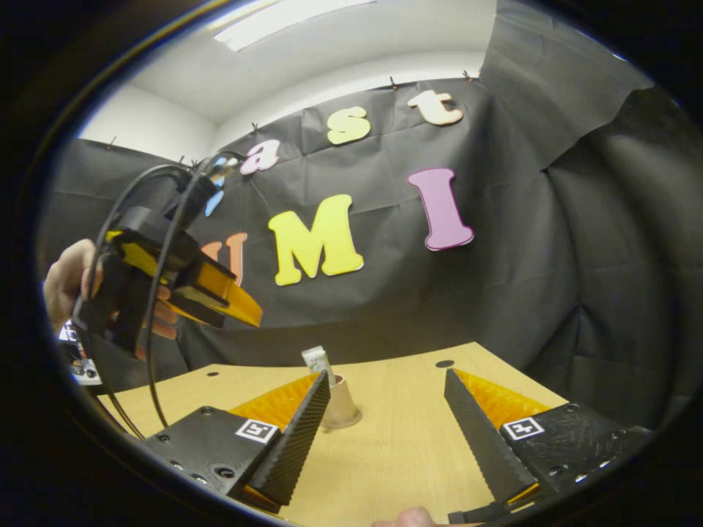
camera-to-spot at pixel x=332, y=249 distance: 827 mm
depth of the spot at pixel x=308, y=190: 924 mm
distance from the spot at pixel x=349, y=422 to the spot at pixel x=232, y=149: 1622 mm
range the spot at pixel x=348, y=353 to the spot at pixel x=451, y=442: 554 mm
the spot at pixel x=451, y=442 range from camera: 226 mm
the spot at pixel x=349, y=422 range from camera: 359 mm
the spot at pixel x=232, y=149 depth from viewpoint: 1192 mm
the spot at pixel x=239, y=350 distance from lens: 860 mm
